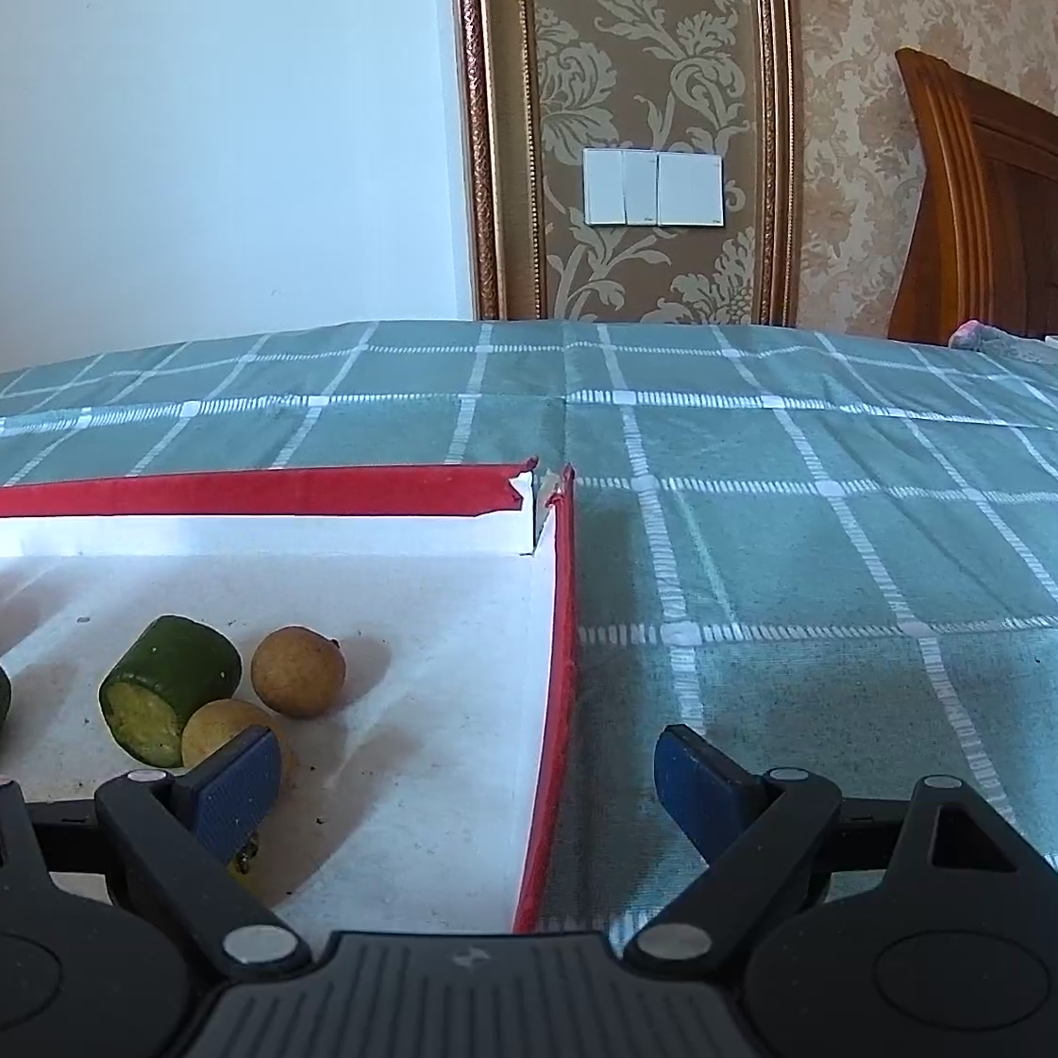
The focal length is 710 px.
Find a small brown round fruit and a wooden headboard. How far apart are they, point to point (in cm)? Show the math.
Small brown round fruit: pixel (294, 669), depth ≈ 18.4 cm
Wooden headboard: pixel (1007, 192), depth ≈ 67.3 cm
Offset in the image plane ≈ 98.2 cm
Depth offset = 67.3 - 18.4 = 48.9 cm
Straight-line distance = √(offset in the image plane² + depth offset²) = √(98.2² + 48.9²) = 109.7 cm
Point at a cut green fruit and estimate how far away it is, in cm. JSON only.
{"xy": [179, 664], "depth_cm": 17.4}
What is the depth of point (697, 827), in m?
0.11
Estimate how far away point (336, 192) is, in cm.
71.0
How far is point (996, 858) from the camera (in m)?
0.06
